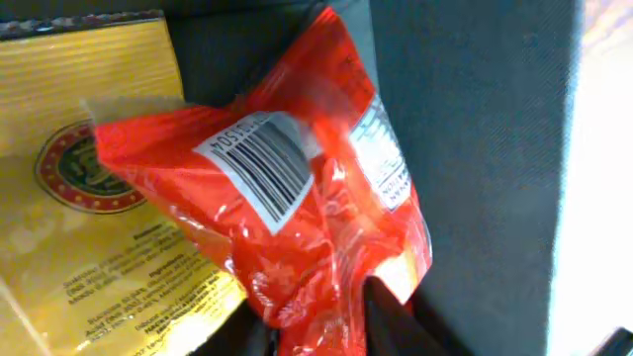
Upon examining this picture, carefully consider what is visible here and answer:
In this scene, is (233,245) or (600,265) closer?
(233,245)

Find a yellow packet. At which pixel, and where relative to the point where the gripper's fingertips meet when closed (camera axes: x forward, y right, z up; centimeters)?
(80, 198), offset (-1.7, -5.8, 2.9)

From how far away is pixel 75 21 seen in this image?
75mm

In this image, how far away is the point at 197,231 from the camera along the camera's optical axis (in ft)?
0.24

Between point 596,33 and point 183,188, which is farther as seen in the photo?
point 596,33

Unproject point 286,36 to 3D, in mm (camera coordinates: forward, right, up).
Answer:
(118, -12, 53)

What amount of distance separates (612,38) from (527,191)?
0.25 meters

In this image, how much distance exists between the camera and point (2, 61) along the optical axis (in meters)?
0.07

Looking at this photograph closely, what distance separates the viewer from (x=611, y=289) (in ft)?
1.23

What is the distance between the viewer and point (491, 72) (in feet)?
0.31

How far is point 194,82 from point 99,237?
0.183 ft

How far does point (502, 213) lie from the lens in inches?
4.20

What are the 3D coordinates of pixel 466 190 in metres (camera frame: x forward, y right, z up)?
(0.117, 0.054, -0.004)

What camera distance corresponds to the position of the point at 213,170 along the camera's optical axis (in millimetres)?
68

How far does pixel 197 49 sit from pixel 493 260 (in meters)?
0.13

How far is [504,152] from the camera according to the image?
0.325 ft

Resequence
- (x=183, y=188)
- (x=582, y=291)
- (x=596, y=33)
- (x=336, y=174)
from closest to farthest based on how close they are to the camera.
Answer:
(x=183, y=188)
(x=336, y=174)
(x=596, y=33)
(x=582, y=291)

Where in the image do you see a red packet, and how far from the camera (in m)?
[296, 198], 0.076 m

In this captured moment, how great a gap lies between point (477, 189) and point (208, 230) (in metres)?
0.09
